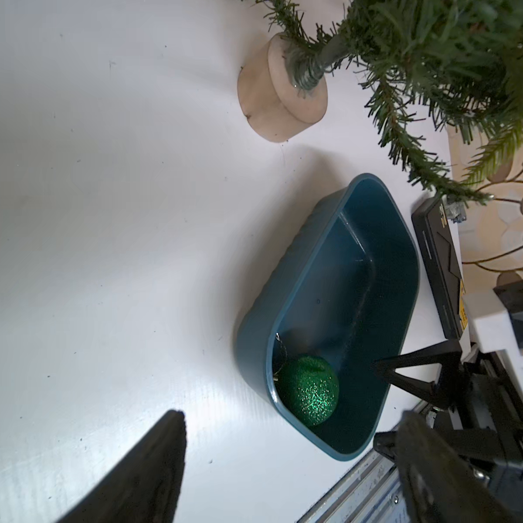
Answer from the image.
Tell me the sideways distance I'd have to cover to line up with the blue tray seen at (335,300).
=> Something like 52 mm right.
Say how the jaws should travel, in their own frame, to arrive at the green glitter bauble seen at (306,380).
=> Move 12 mm right, 111 mm down and 118 mm forward.
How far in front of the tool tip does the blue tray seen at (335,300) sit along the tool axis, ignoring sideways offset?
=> Around 230 mm to go.
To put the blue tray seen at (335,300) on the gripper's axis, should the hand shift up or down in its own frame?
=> In the end effector's frame, the vertical direction toward the blue tray seen at (335,300) is down.
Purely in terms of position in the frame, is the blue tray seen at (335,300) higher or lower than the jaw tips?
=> In the frame, the blue tray seen at (335,300) appears higher than the jaw tips.
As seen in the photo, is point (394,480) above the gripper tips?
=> No.
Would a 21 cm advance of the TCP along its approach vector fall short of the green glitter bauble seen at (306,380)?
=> No
